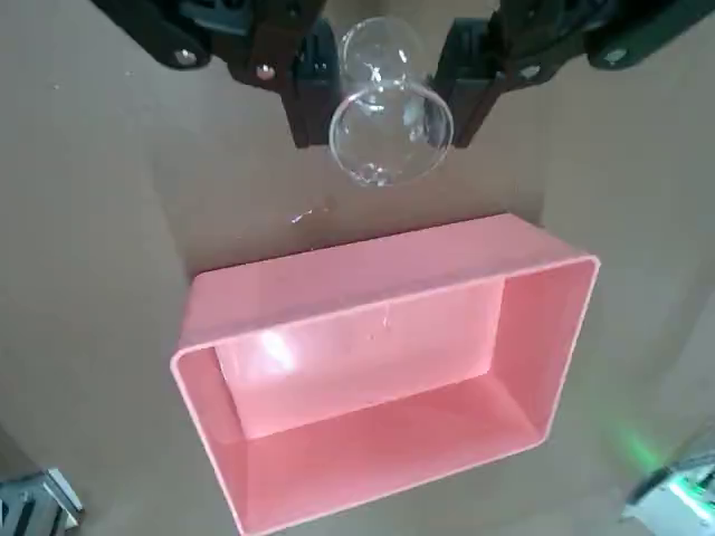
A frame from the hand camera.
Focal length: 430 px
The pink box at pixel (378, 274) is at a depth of 32.6 cm.
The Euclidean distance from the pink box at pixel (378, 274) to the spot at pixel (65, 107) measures 23.5 cm.
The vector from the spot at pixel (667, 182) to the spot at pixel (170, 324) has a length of 51.6 cm.
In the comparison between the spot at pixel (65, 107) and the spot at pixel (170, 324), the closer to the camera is the spot at pixel (65, 107).
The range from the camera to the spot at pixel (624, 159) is 41.9 cm.
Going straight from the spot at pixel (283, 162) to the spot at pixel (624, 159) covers 33.2 cm.
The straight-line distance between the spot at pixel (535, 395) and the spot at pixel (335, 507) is 23.0 cm.
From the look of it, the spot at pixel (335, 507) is 41.0 cm from the camera.
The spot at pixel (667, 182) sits 45.2 cm from the camera.
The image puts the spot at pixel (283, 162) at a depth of 33.0 cm.
